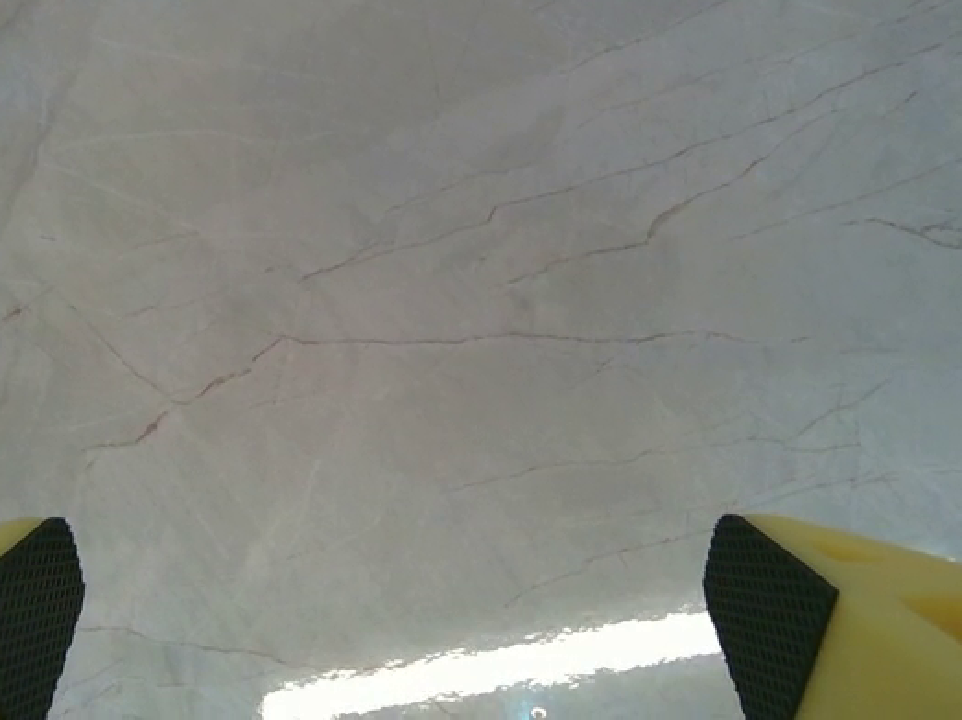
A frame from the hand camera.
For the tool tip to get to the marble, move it 0.1 cm left, 0.7 cm up and 9.4 cm forward.
